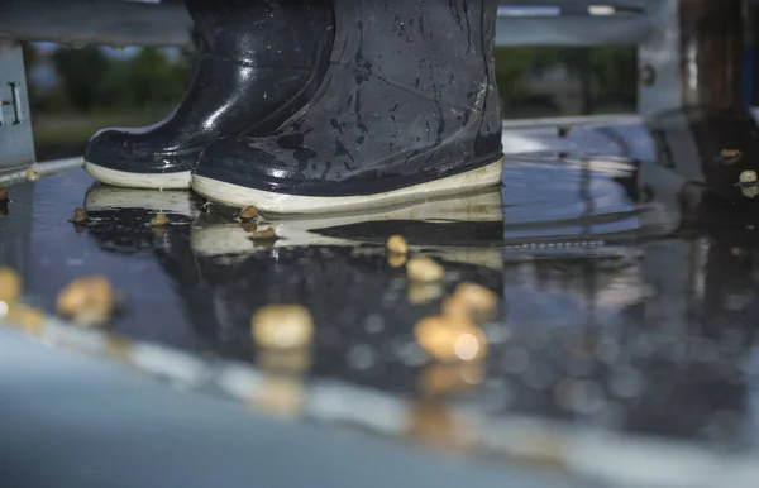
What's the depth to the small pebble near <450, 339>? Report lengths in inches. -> 31.0
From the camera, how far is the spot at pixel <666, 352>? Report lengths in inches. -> 30.9
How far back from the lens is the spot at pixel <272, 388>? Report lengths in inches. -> 29.1
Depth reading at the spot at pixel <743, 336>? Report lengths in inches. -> 31.7
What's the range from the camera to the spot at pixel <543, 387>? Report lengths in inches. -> 29.3
